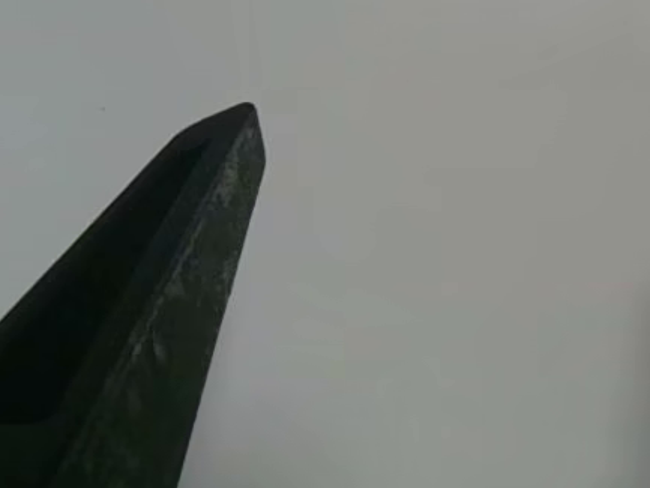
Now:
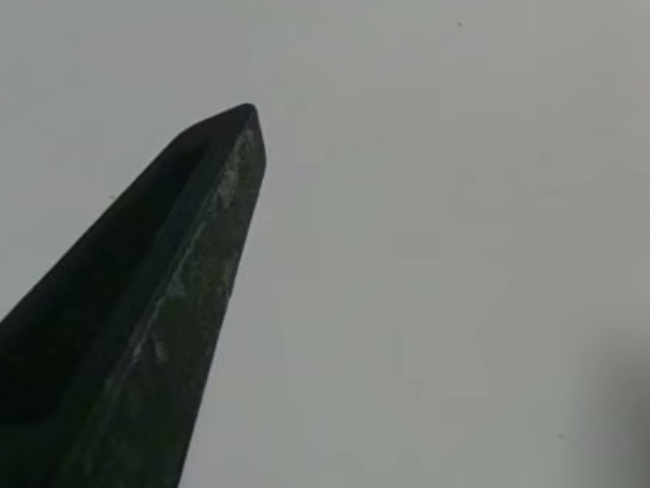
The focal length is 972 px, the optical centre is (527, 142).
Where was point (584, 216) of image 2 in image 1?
[586, 110]
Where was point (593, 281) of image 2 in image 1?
[597, 174]
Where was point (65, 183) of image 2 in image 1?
[63, 101]
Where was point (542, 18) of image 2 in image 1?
out of view
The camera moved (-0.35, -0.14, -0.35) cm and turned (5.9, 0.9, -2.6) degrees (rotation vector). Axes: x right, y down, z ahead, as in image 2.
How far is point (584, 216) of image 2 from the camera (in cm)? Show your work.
Match in image 1: (586, 110)
Lens distortion: small
With the camera's turn undone = (586, 110) rotated by (-5.9, -0.9, 2.6) degrees = (570, 213)
Shift in x = 570 - 584 = -14 px
Pixels from centre = 570 - 527 = 43 px
Depth = (focal length × move right - pixels from centre × move ahead) / shift = (972 × (-0.35) - 43 × (-0.35)) / (-14) = (-340.2 - (-15.05)) / (-14) = -325.15 / (-14) = 23.2 cm
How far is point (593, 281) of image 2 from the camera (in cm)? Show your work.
Match in image 1: (597, 174)
Lens distortion: small
With the camera's turn undone = (597, 174) rotated by (-5.9, -0.9, 2.6) degrees = (578, 278)
Shift in x = 578 - 593 = -15 px
Pixels from centre = 578 - 527 = 51 px
Depth = (focal length × move right - pixels from centre × move ahead) / shift = (972 × (-0.35) - 51 × (-0.35)) / (-15) = (-340.2 - (-17.85)) / (-15) = -322.35 / (-15) = 21.5 cm
